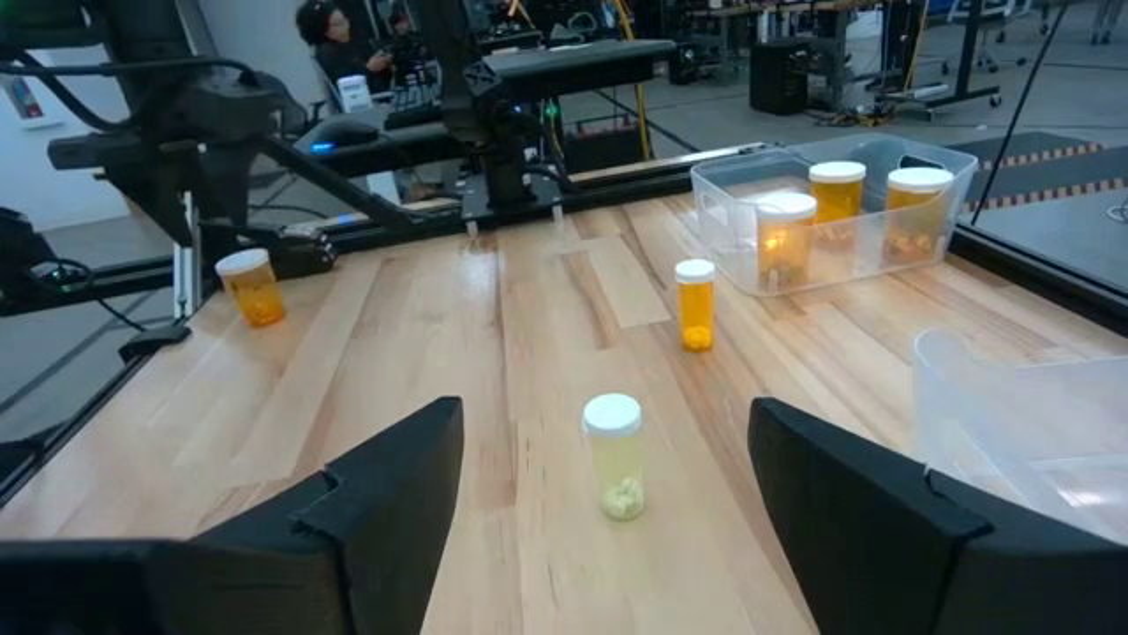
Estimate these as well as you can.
Before I pick it up, is the pale bottle wider than 0.06m? Return a boolean.
False
Tell me the distance from the viewpoint to the pale bottle. Answer in m. Digits only.
0.275
